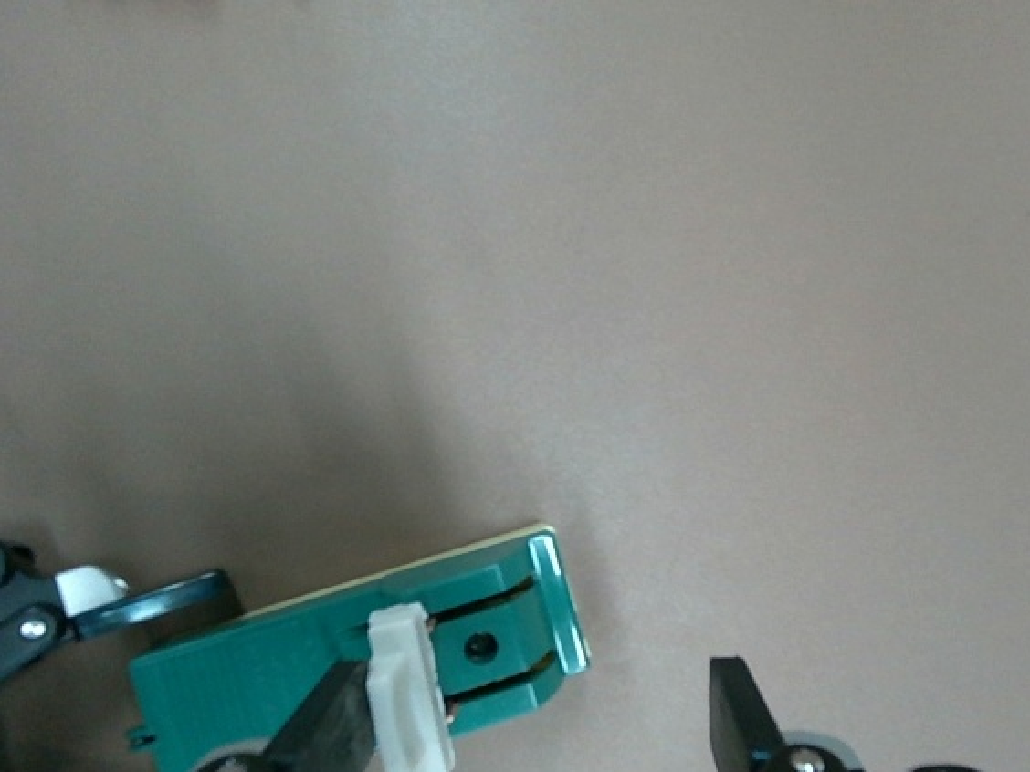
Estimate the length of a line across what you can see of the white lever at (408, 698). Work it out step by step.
Physical span: about 1.4 cm
Endpoints: (370, 706), (440, 692)
Apparent span = sqrt((440 - 370)^2 + (706 - 692)^2) = 71 px
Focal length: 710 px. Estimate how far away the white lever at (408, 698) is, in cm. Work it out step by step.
Distance = focal length * physical span / apparent span = 710 * 1.4 / 71 = 14.0 cm
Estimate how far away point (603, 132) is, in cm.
25.1
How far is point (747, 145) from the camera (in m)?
0.26
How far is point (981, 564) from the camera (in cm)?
26.6
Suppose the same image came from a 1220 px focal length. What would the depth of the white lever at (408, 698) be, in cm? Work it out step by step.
Distance = focal length * physical span / apparent span = 1220 * 1.4 / 71 = 24.1 cm
